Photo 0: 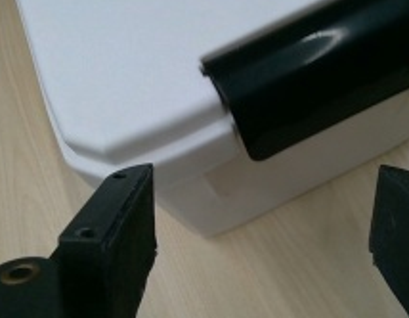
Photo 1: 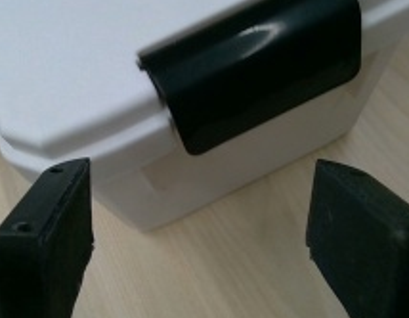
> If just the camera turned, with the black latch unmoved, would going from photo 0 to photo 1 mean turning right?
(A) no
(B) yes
(B)
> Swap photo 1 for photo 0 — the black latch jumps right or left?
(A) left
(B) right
(B)
